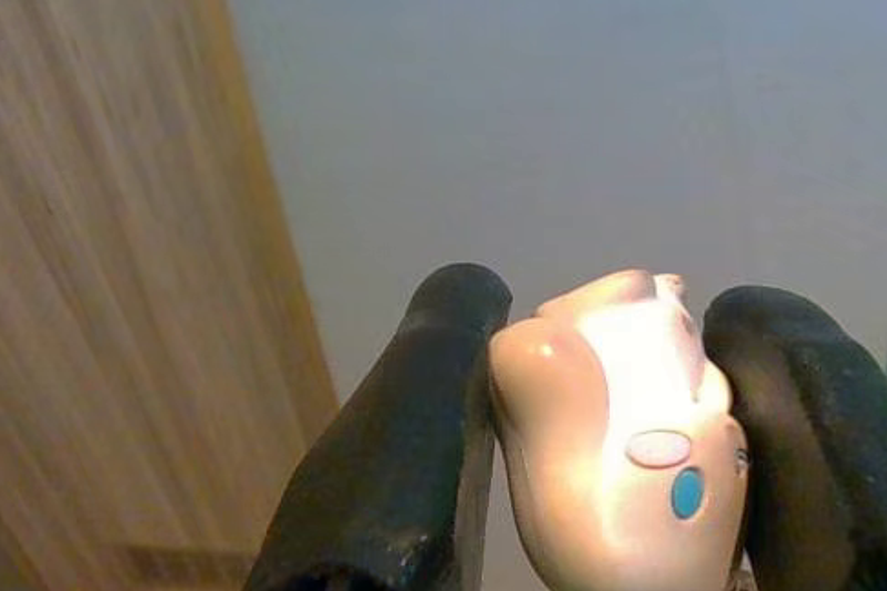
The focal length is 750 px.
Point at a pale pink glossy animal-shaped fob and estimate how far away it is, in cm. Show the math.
Position in the image: (623, 440)
Opposite edges: (511, 496), (745, 448)
Size in the image = sqrt((745 - 511)^2 + (496 - 448)^2) = 239 px
Actual size ≈ 2.4 cm
Depth = focal length * actual size / size in the image = 750 * 2.4 / 239 = 7.5 cm
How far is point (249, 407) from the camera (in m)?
0.63
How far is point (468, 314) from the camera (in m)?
0.08
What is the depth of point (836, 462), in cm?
6.1
